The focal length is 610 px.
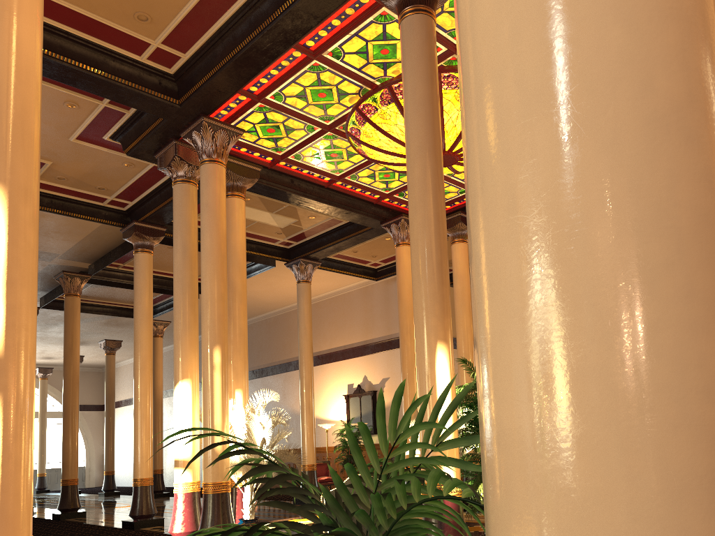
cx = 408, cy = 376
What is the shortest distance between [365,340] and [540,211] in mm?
17812

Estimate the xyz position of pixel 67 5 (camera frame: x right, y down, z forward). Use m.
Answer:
(-3.69, -3.99, 6.54)

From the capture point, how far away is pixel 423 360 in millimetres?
5437

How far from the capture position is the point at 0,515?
2.88 meters

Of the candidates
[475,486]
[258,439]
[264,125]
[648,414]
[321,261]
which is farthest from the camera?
[321,261]

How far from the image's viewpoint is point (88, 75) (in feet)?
23.9

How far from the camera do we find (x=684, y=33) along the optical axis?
71 centimetres

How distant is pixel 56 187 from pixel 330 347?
985 cm

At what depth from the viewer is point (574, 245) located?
0.68m

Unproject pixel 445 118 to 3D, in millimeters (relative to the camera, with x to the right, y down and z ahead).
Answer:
(517, -3603, 8504)

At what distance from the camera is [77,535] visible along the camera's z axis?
10829 millimetres

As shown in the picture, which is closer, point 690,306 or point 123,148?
point 690,306

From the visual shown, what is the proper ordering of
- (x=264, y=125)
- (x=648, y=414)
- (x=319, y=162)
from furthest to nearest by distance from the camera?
(x=319, y=162) > (x=264, y=125) > (x=648, y=414)

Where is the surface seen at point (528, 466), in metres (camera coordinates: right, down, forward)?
(0.14, 0.10, 0.70)

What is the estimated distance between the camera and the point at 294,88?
8.28 m

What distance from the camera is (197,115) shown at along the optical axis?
829 cm

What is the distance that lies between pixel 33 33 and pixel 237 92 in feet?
17.6

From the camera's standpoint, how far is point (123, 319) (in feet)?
71.4

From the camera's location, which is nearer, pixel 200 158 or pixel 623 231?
pixel 623 231

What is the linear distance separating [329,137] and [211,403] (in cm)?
462

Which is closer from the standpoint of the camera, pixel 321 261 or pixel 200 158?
pixel 200 158

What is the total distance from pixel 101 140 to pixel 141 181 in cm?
145

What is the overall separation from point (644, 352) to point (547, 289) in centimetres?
13
